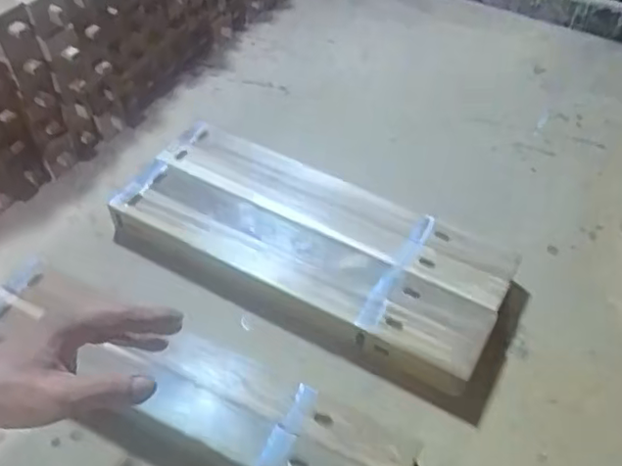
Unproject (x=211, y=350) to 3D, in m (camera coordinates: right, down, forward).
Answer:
(-0.097, 0.116, 0.592)

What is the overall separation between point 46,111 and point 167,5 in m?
0.273

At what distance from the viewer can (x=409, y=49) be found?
1014 mm

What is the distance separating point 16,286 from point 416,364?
16.81 inches

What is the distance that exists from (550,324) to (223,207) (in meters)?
0.400

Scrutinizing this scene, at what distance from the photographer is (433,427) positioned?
0.587 m

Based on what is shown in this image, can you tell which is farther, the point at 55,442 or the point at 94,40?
the point at 94,40

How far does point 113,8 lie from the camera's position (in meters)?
0.809

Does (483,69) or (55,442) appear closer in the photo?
(55,442)

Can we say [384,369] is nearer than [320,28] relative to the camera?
Yes

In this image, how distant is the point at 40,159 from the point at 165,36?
0.285m

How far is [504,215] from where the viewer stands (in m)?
0.847

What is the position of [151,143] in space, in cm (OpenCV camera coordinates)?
(-23.4, -13.1, 90.4)

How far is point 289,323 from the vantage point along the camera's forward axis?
65.8 cm

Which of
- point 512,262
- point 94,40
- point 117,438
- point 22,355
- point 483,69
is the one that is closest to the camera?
point 22,355

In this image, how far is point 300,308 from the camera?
648 millimetres

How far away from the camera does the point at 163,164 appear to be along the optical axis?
785 mm

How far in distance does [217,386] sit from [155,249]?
22.2cm

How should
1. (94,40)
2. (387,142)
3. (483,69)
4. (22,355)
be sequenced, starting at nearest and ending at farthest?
(22,355), (94,40), (387,142), (483,69)

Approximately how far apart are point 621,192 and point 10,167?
79.9 cm

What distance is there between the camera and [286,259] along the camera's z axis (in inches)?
26.54

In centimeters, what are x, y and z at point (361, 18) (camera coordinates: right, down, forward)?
(9.1, -37.8, 108.3)

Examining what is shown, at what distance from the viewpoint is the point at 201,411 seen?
0.558m
